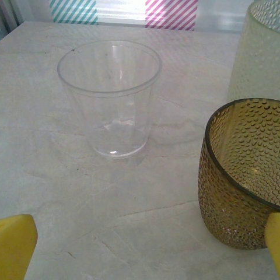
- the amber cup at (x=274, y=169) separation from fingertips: 100 millimeters
